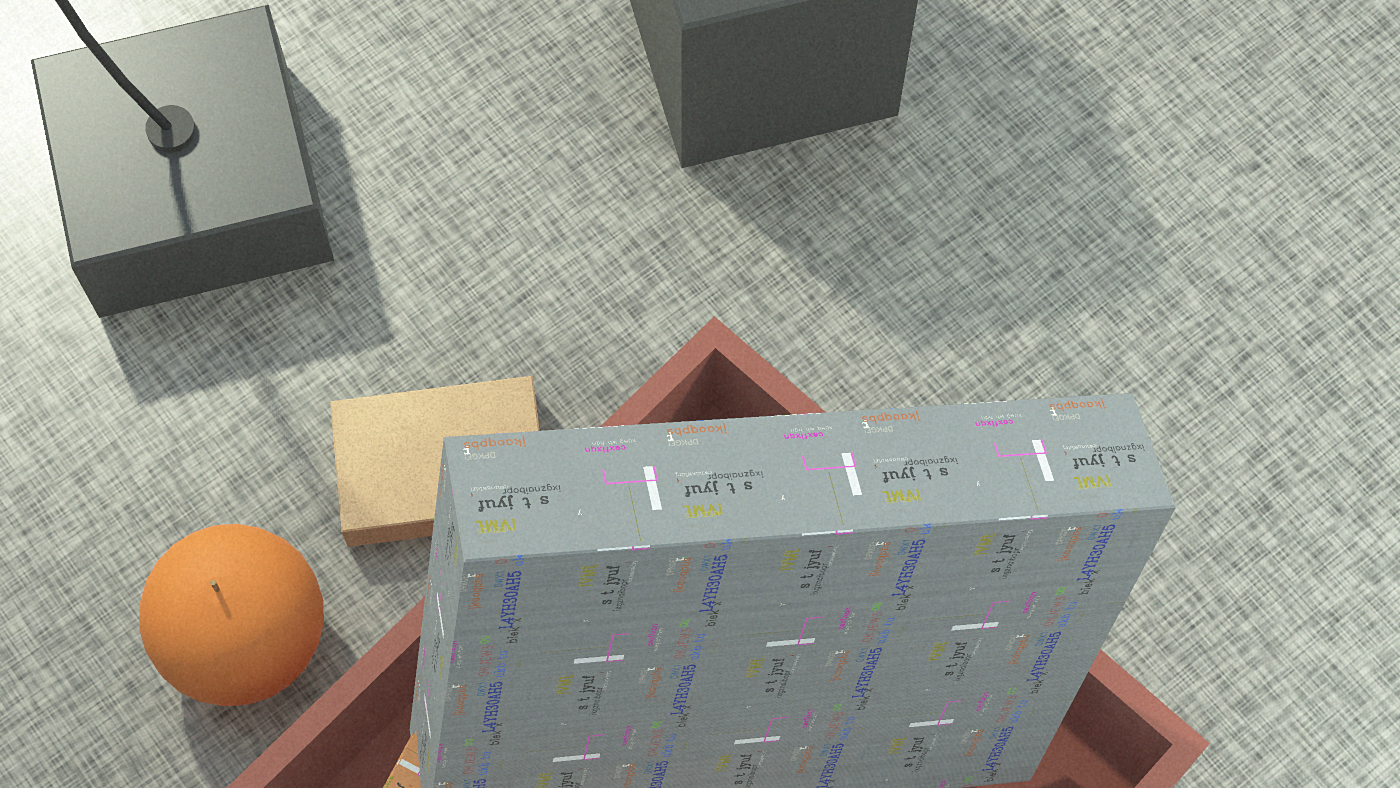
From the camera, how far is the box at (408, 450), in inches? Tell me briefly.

About 45.8 inches.

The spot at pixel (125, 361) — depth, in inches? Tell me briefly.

Roughly 47.4 inches.

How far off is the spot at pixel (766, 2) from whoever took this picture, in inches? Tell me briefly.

About 44.2 inches from the camera.

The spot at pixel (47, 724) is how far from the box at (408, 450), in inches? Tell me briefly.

8.4 inches

